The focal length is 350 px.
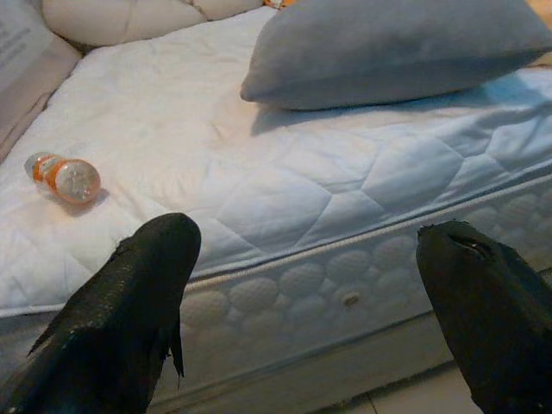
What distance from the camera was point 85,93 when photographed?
0.86 m

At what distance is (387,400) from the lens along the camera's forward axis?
770 millimetres

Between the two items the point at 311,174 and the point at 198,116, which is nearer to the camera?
the point at 311,174

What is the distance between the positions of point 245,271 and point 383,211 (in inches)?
7.57

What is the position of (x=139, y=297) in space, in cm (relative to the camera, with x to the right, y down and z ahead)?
(-2.6, 1.7, 6.8)

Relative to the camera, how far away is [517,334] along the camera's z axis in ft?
0.21

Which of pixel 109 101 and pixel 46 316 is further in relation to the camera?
pixel 109 101

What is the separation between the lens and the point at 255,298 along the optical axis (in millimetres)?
472

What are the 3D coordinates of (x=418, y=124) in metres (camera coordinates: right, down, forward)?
(0.192, -0.118, 0.488)

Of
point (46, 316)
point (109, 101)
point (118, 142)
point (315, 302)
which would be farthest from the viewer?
point (109, 101)

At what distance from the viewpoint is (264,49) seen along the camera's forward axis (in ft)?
1.63

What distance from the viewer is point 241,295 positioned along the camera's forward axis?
1.521ft

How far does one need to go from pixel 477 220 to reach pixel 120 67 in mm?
966

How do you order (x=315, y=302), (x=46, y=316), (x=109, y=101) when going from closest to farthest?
(x=46, y=316) < (x=315, y=302) < (x=109, y=101)

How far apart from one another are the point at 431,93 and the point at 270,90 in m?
0.23

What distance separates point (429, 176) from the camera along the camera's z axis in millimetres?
462

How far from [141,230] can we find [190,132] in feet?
1.74

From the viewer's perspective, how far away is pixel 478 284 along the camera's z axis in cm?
7.4

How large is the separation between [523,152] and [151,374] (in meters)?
0.56

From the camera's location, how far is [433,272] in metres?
0.09

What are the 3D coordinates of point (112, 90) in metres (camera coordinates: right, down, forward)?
(-0.397, -0.289, 0.850)

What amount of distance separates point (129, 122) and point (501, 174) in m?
0.63

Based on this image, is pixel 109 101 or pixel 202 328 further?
pixel 109 101
